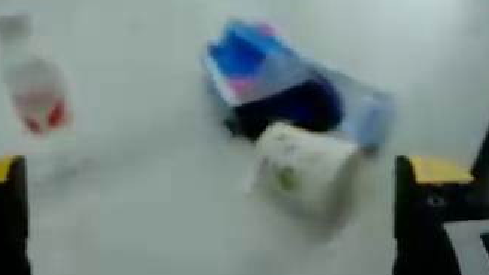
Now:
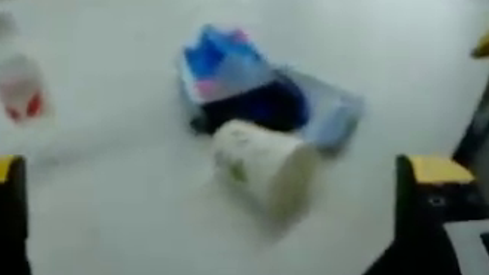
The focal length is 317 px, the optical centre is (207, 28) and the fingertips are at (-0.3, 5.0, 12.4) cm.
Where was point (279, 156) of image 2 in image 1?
[333, 161]
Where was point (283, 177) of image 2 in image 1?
[337, 184]
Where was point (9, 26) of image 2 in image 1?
[24, 28]
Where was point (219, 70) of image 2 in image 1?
[259, 70]
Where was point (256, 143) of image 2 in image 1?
[305, 148]
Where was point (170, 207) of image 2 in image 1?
[211, 217]
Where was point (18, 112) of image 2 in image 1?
[39, 122]
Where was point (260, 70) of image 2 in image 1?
[295, 68]
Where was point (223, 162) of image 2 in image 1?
[269, 169]
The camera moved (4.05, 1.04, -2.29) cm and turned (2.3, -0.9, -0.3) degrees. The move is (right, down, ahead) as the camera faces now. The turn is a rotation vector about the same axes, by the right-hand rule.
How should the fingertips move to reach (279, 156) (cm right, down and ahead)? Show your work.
Same point in image 1: (333, 161)
Lens distortion: too large to triangulate
Estimated depth ≈ 22.7 cm
Right of the camera ≈ 5.6 cm
Down from the camera ≈ 9.9 cm
From the fingertips = (right, down, depth) − fingertips = (5.6, 9.9, 22.7) − (-0.3, 5.0, 12.4) = (5.9, 4.9, 10.3) cm
Between the fingers? no
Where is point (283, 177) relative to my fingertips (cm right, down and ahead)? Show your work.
Same point in image 1: (337, 184)
Lens distortion: too large to triangulate
Estimated depth ≈ 22.3 cm
Right of the camera ≈ 5.9 cm
Down from the camera ≈ 11.7 cm
From the fingertips = (right, down, depth) − fingertips = (5.9, 11.7, 22.3) − (-0.3, 5.0, 12.4) = (6.2, 6.7, 9.9) cm
Between the fingers? no
